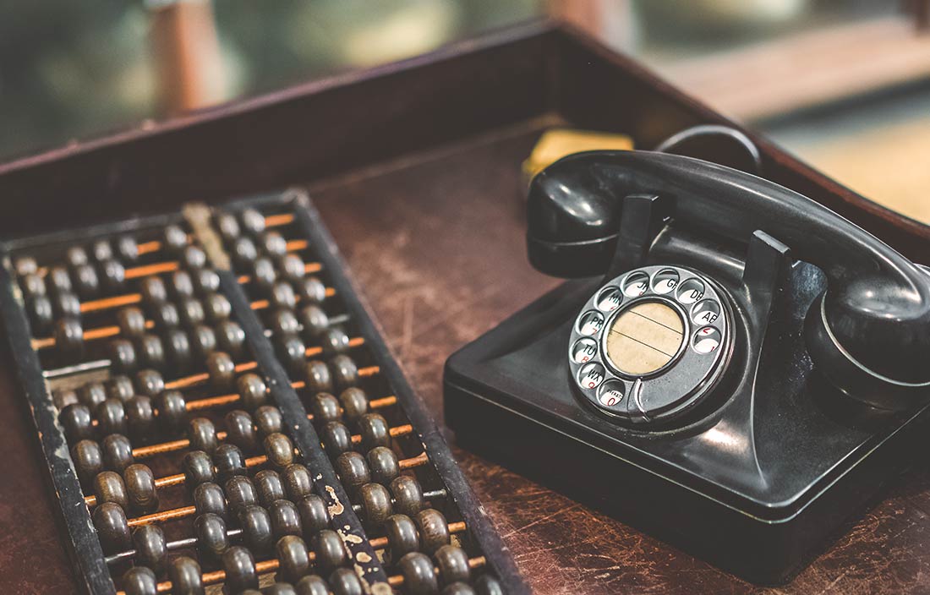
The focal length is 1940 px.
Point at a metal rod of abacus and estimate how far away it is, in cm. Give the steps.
Pixel: (248, 463)
Endpoints: (84, 496), (410, 427)
Apparent size = √((410 − 84)² + (496 − 427)²) = 333 px
Physical size ≈ 16.8 cm
Distance = focal length × physical size ÷ apparent size = 1940 × 16.8 ÷ 333 = 97.9 cm
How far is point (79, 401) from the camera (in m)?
1.02
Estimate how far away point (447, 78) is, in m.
1.26
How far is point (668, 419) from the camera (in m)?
0.92
